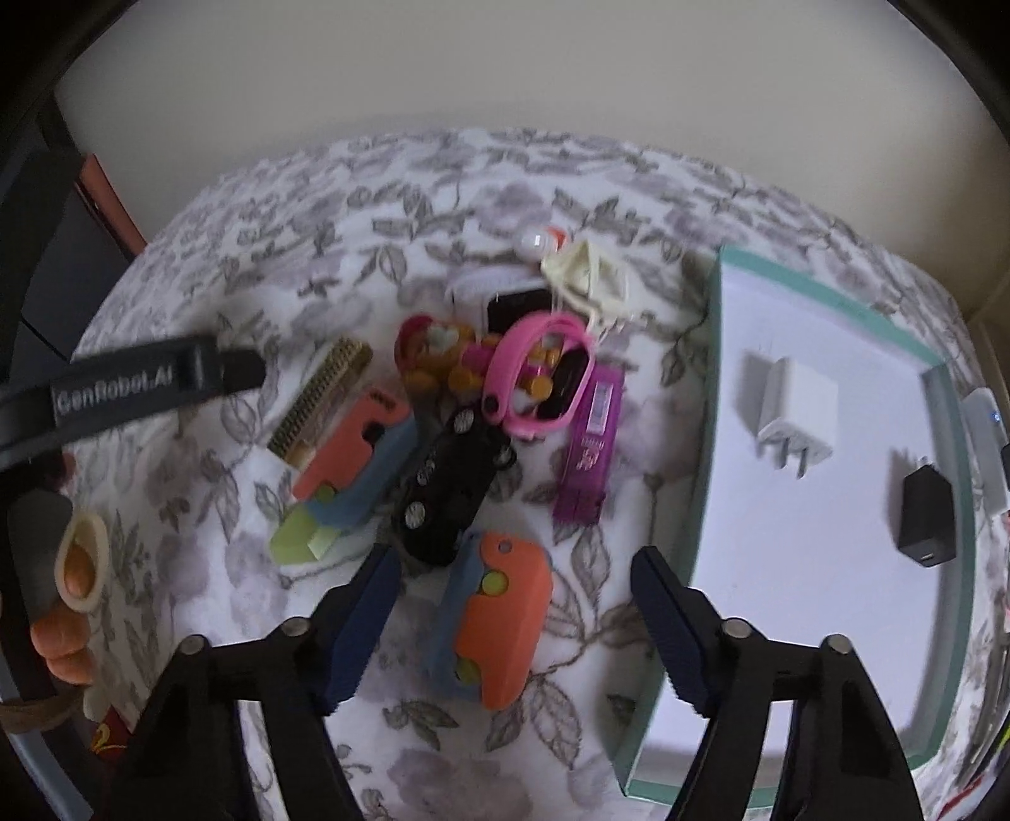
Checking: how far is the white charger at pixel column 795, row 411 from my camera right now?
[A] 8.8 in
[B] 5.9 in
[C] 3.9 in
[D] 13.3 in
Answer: [B]
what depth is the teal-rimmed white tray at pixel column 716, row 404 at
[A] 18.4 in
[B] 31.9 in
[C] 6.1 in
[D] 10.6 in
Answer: [C]
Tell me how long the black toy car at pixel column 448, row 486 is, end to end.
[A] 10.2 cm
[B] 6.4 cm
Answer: [B]
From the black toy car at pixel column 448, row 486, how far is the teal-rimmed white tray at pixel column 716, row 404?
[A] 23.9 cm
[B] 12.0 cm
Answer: [B]
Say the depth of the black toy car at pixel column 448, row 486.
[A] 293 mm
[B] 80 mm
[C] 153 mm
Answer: [C]
